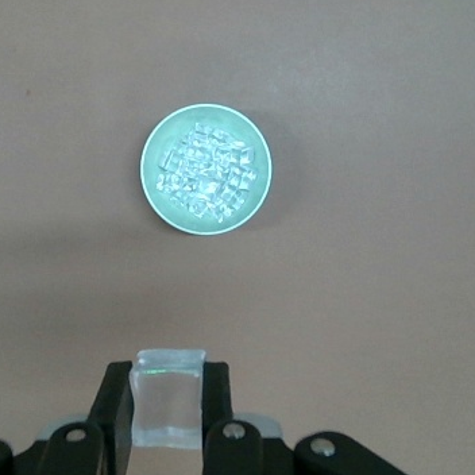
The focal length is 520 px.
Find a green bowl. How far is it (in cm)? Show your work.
Pixel: (217, 116)
Edges: (141, 169), (271, 169)
Apparent size = 271 - 141 = 130 px
True size ≈ 13.7 cm
Distance from the camera = focal length · true size / apparent size = 520 · 13.7 / 130 = 54.8 cm
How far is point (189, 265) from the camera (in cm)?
60.2
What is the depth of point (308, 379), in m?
0.613
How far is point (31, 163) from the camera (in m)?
0.594
